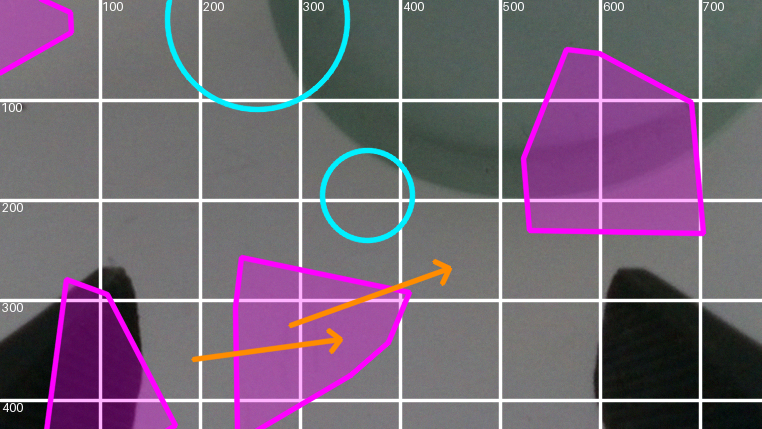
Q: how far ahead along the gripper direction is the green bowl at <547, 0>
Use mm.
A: 172
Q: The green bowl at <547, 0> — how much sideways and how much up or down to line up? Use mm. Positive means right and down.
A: [+73, -21]
